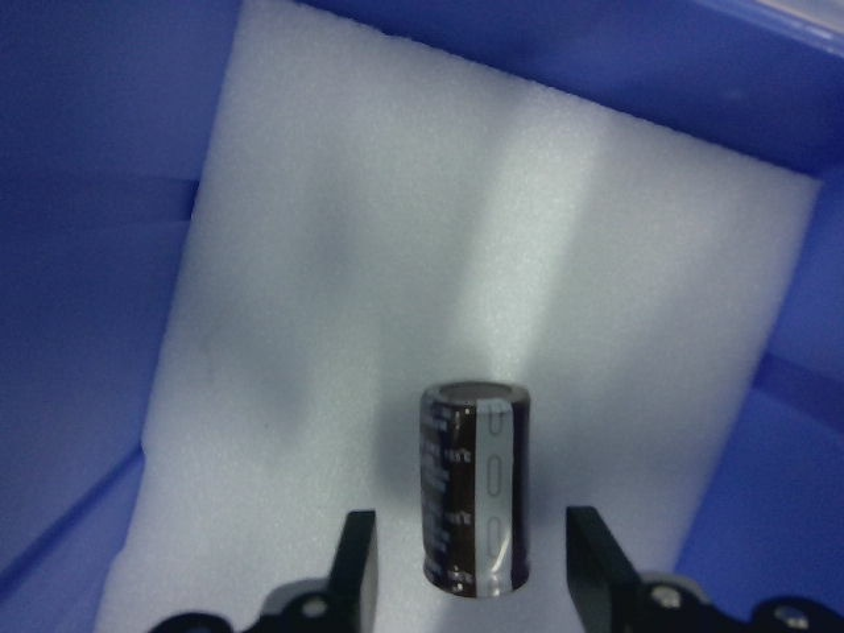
Prompt: In the image seen by the wrist camera, must the arm shift upward or downward to aim at the capacitor at (472,422)?
Response: up

Prompt: How far must you still advance to be level with the capacitor at (472,422)?
Response: 19 mm

